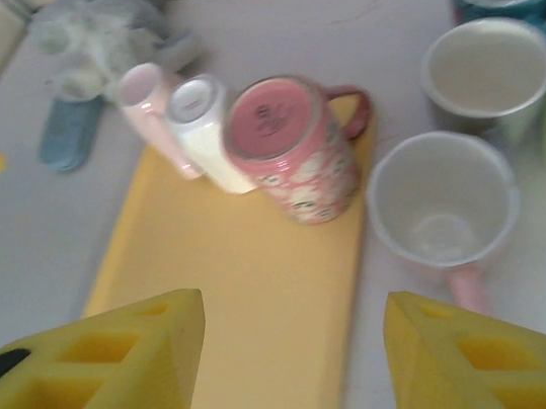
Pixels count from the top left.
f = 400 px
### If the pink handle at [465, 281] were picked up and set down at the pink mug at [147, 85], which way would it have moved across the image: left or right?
left

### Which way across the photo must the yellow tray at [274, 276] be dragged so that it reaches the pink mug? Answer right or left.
left

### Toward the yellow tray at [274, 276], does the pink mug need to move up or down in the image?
down

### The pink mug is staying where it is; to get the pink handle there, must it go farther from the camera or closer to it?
farther

